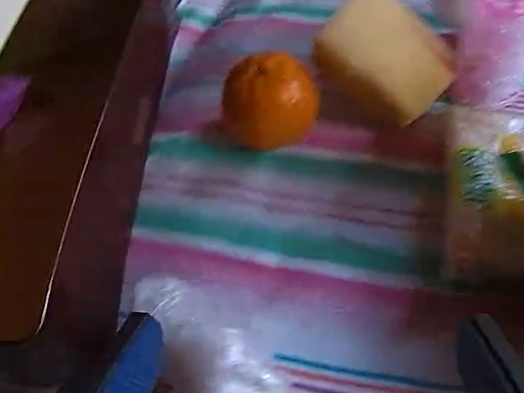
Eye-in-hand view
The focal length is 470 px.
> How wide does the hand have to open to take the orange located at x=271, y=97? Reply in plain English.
Measured across, the orange located at x=271, y=97 comes to 47 millimetres.
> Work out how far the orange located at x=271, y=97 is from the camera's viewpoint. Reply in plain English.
The orange located at x=271, y=97 appears at a camera distance of 213 millimetres.
